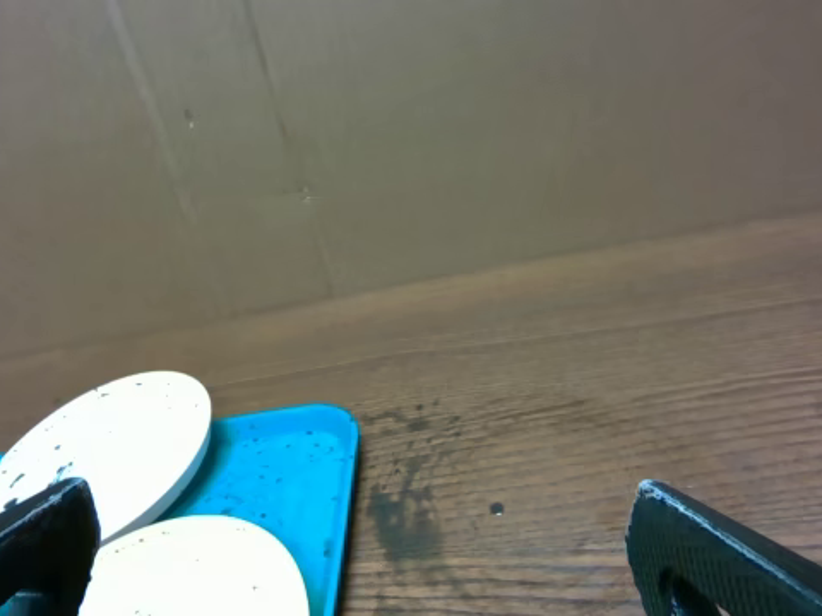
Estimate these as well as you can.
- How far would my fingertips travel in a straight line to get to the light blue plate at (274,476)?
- roughly 0.308 metres
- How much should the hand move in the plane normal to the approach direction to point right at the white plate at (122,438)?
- 0.200 metres left / 0.222 metres down
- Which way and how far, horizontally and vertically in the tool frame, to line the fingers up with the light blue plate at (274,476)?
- 0.061 metres left / 0.197 metres down
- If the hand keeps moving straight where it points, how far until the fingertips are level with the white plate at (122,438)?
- roughly 0.301 metres
